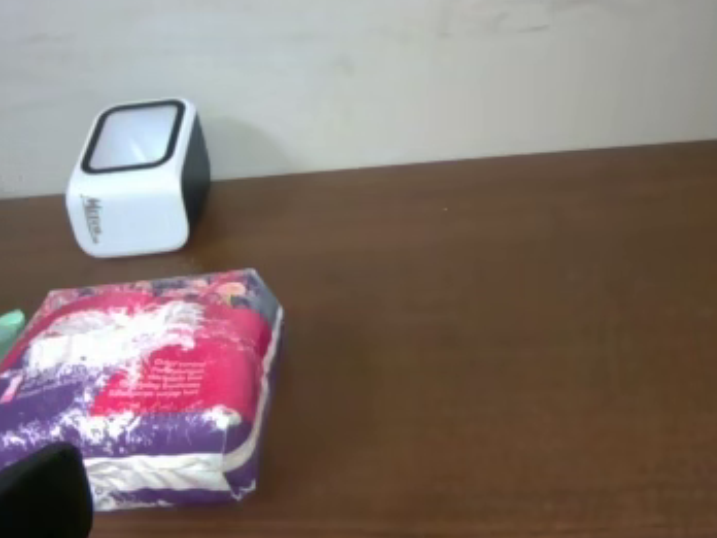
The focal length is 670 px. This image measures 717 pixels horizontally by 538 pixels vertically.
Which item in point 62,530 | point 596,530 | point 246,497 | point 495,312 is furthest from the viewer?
point 495,312

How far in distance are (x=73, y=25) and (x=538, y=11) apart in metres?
0.401

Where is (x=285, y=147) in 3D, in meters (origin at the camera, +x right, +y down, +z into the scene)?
(-0.067, -0.115, 0.632)

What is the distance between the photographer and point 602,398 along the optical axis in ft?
1.109

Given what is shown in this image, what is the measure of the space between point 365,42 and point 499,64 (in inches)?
4.67

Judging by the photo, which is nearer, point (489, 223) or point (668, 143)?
point (489, 223)

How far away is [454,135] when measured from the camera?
0.609m

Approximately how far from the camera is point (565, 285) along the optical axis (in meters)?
0.426

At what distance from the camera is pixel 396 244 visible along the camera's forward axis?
0.503m

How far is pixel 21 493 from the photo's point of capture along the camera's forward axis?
8.5cm

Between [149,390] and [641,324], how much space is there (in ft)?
0.885

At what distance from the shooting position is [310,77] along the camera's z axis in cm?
59.4

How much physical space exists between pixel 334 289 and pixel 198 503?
177mm

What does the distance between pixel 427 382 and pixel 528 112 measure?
32.3 cm

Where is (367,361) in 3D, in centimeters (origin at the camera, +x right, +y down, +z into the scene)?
(0.6, 5.3, 39.2)

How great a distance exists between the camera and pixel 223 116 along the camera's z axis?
24.48 inches

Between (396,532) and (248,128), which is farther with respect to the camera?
(248,128)

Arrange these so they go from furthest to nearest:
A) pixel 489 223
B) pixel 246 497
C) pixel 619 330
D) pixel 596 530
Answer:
pixel 489 223 > pixel 619 330 > pixel 246 497 > pixel 596 530

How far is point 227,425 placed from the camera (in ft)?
0.967

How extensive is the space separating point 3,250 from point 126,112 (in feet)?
0.517

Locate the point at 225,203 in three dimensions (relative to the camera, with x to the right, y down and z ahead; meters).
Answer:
(-0.118, -0.060, 0.613)

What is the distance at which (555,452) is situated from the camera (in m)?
0.314

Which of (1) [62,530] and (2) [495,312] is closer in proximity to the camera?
(1) [62,530]
